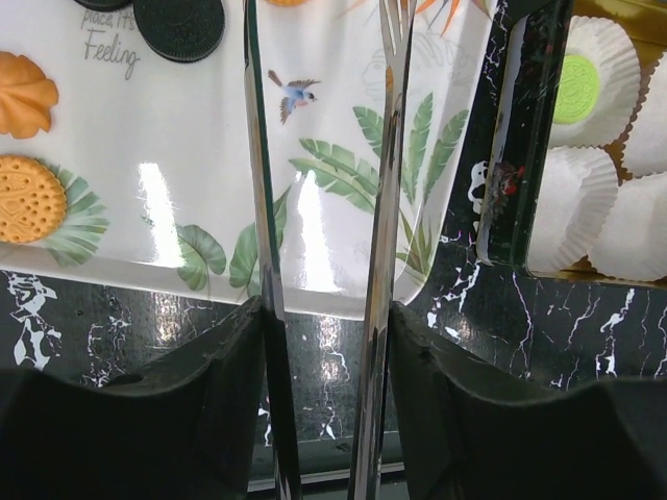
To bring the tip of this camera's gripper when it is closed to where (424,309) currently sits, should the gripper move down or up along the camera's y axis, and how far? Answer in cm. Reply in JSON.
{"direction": "down", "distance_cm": 2.1}

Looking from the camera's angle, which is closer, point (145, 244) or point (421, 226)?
point (145, 244)

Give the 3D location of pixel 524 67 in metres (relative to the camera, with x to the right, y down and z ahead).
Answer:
(0.119, -0.117, 0.253)

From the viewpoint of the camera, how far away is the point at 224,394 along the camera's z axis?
84mm

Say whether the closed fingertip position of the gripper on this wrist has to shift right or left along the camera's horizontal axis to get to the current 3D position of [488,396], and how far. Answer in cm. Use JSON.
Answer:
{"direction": "right", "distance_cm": 2.6}

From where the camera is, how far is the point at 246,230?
0.255 m

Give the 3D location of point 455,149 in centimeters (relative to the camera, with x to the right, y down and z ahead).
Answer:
(7.7, -6.6, 25.8)

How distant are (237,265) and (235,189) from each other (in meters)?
0.048

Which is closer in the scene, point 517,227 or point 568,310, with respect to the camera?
point 517,227

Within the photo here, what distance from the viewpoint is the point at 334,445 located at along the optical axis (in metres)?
0.317

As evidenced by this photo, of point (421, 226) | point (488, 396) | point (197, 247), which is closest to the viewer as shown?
point (488, 396)

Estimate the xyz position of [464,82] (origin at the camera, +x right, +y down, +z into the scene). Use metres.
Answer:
(0.082, -0.109, 0.257)

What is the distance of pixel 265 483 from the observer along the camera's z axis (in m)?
0.306

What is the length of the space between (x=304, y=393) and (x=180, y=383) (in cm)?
23.6

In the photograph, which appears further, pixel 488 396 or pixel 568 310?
pixel 568 310

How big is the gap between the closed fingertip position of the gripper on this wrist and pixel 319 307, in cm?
11.6

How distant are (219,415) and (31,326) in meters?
0.234

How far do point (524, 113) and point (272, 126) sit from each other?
0.155 m

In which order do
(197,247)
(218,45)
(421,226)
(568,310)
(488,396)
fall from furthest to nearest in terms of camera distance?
(568,310) → (421,226) → (197,247) → (218,45) → (488,396)

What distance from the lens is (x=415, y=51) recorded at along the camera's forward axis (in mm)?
256

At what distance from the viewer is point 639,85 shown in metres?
0.265

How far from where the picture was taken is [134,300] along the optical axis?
0.839ft

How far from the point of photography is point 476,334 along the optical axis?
1.007 ft

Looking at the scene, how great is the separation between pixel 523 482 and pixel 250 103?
23.5cm

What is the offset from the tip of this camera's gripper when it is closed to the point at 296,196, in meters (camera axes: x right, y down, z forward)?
(-0.022, -0.056, 0.108)

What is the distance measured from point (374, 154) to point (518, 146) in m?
0.090

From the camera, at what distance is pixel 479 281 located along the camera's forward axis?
11.79 inches
